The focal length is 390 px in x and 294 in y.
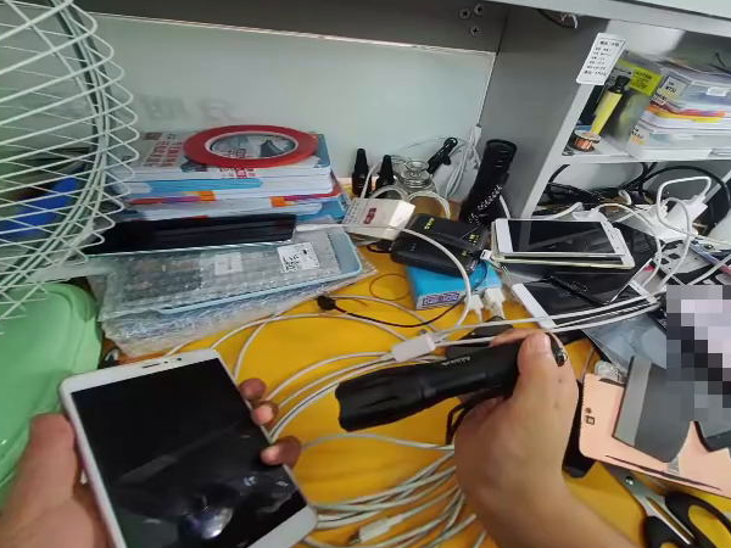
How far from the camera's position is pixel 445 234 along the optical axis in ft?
1.296

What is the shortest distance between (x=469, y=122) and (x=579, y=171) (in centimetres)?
18.9

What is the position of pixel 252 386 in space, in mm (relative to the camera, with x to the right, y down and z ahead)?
(-64, 91, 306)

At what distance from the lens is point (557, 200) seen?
53.6 centimetres

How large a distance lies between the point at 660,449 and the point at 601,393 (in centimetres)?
5.7

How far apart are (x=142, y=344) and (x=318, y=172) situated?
0.242 m

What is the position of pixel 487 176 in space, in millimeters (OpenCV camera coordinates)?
(131, -140, 402)

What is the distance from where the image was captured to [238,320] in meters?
0.408

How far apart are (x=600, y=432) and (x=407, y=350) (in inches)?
6.62

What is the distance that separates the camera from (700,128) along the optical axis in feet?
1.019

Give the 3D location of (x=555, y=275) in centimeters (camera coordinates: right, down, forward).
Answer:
(19.9, 0.8, 38.9)

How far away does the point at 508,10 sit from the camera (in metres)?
0.335

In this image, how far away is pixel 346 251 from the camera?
43.4 cm

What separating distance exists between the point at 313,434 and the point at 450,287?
0.177 metres

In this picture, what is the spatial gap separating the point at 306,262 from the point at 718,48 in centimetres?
57.7

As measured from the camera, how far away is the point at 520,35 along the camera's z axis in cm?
33.9

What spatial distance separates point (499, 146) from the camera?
1.199 ft

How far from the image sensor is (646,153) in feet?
1.108
